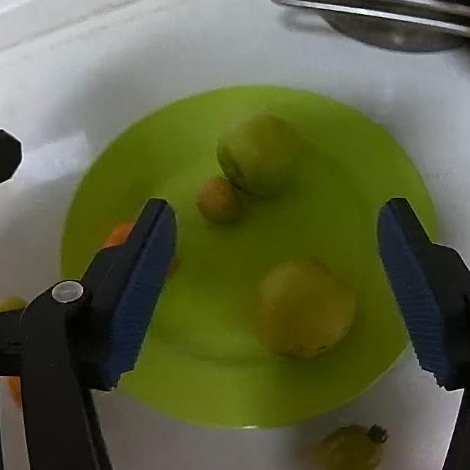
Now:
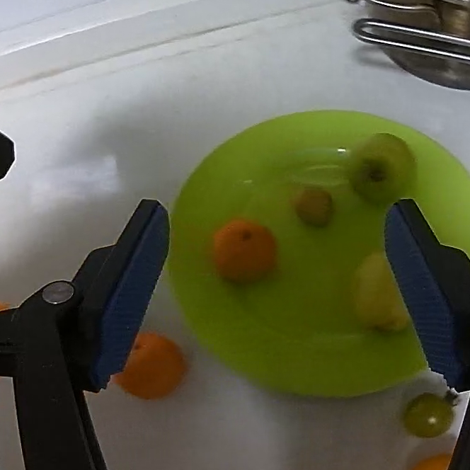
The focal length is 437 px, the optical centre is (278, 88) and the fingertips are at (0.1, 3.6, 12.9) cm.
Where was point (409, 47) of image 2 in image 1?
[339, 8]
